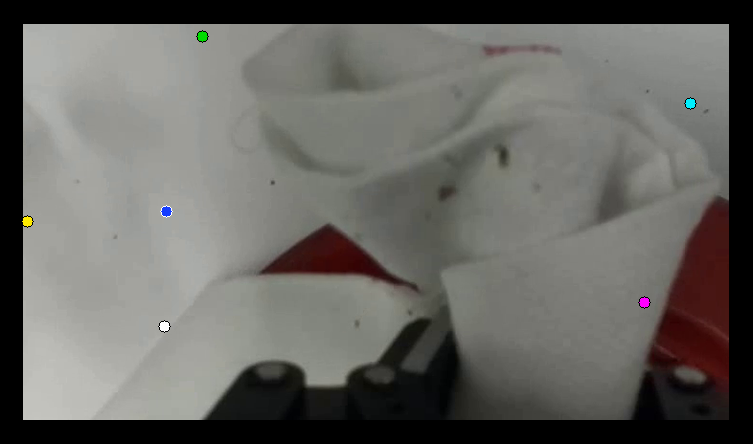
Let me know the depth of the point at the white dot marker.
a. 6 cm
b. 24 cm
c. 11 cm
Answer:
b. 24 cm
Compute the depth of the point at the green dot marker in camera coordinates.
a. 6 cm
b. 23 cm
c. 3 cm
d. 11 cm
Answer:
b. 23 cm
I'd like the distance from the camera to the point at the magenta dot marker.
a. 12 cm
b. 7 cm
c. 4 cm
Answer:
a. 12 cm
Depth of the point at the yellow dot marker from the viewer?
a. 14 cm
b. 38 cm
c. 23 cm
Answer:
c. 23 cm
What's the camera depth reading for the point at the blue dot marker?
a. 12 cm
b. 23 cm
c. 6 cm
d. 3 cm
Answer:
b. 23 cm
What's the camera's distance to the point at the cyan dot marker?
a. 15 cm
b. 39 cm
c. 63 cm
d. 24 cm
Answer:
d. 24 cm
